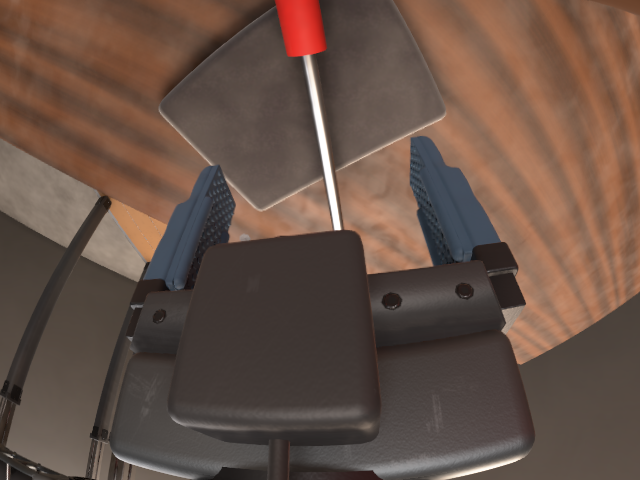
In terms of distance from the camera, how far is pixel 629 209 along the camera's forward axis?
0.277 meters

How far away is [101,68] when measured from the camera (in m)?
0.176

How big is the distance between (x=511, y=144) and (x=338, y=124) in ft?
0.518

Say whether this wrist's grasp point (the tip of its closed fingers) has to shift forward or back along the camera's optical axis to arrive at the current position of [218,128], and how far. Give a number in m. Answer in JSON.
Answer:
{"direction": "forward", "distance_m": 0.054}

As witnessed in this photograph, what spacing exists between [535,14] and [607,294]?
58.9 centimetres

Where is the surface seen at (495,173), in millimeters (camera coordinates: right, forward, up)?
(163, 254, 62)

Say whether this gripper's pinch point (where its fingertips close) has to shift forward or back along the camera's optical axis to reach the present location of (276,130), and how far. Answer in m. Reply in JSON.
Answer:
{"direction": "forward", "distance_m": 0.058}

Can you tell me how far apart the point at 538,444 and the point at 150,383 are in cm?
168.5

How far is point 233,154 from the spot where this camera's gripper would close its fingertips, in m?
0.100

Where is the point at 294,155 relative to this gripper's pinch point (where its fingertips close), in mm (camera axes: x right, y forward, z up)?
(-17, 73, 29)

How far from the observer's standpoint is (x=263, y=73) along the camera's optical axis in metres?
0.181

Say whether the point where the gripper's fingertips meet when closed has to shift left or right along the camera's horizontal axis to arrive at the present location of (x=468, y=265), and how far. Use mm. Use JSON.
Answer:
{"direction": "right", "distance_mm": 39}

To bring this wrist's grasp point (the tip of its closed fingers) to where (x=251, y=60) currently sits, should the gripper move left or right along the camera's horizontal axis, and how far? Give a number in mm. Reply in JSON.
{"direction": "left", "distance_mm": 42}

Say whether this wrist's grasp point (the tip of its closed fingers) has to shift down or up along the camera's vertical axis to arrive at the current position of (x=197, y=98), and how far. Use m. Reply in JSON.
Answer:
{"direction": "up", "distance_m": 0.064}

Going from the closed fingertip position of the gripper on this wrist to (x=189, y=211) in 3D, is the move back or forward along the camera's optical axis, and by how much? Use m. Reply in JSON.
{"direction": "back", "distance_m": 0.031}

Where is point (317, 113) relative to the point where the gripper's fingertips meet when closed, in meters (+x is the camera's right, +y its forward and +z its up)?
(0.000, 0.032, 0.046)

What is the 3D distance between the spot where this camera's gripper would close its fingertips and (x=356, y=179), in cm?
11.5

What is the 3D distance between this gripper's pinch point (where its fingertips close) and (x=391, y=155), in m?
0.115

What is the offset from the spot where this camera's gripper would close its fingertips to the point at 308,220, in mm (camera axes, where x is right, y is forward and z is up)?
(-9, 143, -16)

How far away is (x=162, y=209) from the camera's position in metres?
0.283
